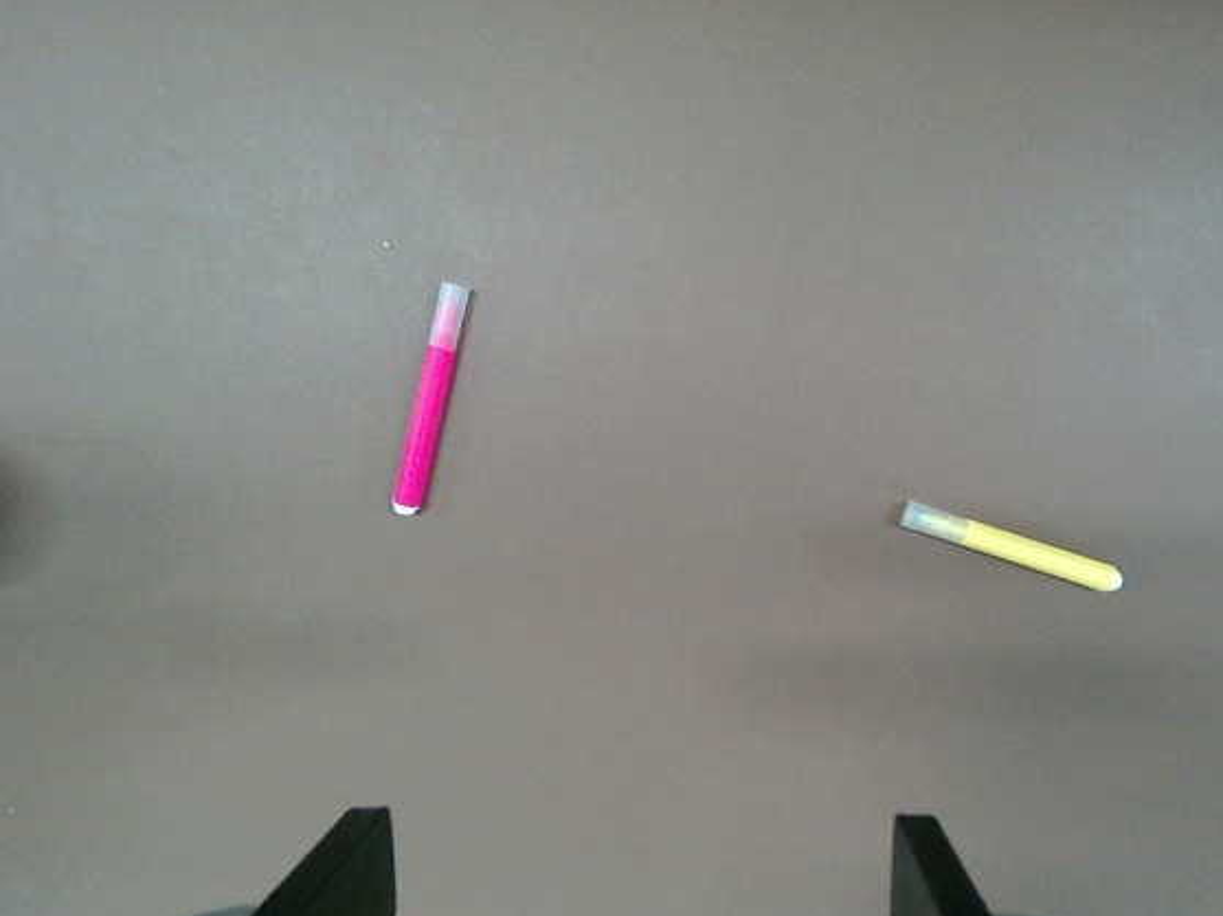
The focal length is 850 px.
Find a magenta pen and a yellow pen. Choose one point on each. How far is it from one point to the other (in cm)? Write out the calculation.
Magenta pen: pixel (429, 414), depth ≈ 47.7 cm
Yellow pen: pixel (1015, 548), depth ≈ 49.0 cm
Gap in the image plane ≈ 34.3 cm
Depth gap = 49.0 - 47.7 = 1.3 cm
Distance = √(gap in the image plane² + depth gap²) = √(34.3² + 1.3²) = 34.3 cm
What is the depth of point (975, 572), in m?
0.502
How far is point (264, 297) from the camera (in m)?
0.474
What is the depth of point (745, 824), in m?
0.536
